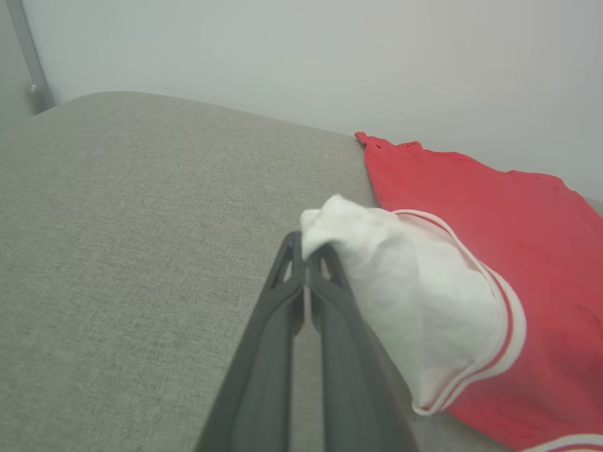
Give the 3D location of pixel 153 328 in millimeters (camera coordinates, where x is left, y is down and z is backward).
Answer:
(90, 63, -193)

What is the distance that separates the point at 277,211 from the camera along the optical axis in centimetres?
27.9

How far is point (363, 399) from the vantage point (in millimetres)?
56

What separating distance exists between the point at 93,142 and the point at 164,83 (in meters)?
0.371

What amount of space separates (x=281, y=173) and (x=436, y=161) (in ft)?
0.765

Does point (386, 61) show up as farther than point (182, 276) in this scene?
Yes

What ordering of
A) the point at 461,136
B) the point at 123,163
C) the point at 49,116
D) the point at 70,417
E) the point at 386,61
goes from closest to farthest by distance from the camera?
the point at 70,417 < the point at 123,163 < the point at 49,116 < the point at 386,61 < the point at 461,136

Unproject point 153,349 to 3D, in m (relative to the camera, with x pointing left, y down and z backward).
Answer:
(0.086, 0.072, -0.185)

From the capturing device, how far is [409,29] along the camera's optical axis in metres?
0.495

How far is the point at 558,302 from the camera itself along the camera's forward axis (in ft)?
0.759

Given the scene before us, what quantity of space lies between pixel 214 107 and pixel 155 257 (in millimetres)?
308

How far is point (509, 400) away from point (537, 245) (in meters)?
0.185

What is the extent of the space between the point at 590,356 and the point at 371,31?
53.5 centimetres

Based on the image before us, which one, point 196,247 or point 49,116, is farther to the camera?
point 49,116

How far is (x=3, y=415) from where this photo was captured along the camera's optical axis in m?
0.155

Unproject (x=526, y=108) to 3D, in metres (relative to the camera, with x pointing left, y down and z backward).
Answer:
(-0.428, -0.224, -0.541)

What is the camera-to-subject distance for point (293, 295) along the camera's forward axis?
78 millimetres

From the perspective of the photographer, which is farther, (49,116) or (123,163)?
(49,116)

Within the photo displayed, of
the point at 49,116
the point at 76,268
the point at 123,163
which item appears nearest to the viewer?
the point at 76,268

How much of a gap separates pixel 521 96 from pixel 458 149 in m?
0.142

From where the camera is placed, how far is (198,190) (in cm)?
28.6

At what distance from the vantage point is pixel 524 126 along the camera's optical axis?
562mm

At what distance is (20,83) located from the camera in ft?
2.013
